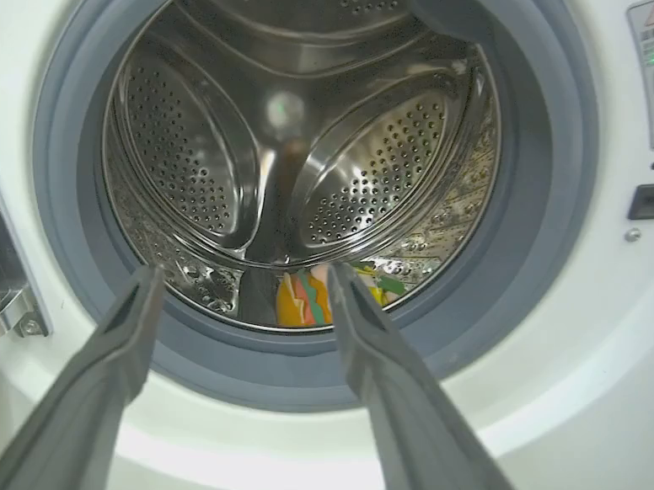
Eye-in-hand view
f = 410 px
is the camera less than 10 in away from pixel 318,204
No.

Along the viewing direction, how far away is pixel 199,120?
592 mm.

